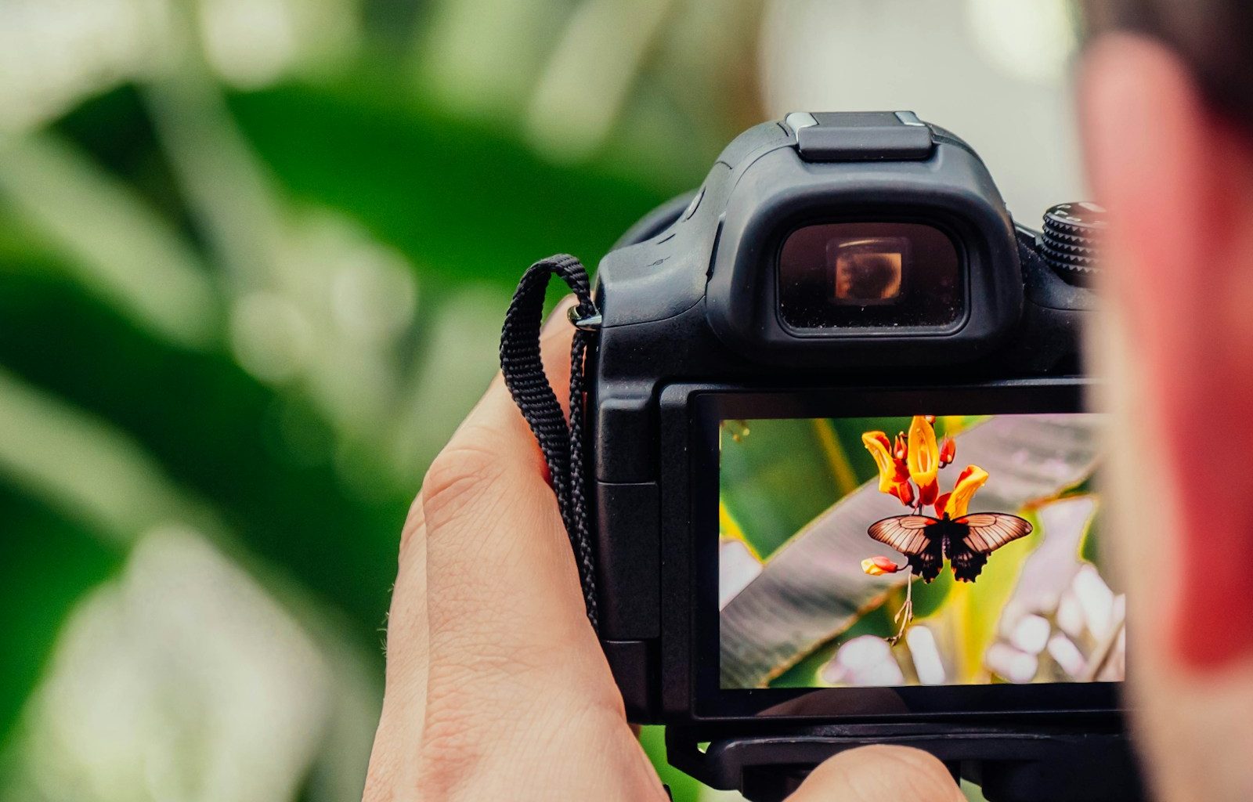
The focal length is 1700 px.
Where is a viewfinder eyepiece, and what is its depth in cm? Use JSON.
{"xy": [868, 277], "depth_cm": 25.2}
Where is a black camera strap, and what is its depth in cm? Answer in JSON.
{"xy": [545, 400], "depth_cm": 26.8}
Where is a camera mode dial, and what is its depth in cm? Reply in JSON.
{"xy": [1074, 238], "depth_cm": 25.7}
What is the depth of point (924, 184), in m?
0.243
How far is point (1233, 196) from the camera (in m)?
0.159
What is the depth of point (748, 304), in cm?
24.5
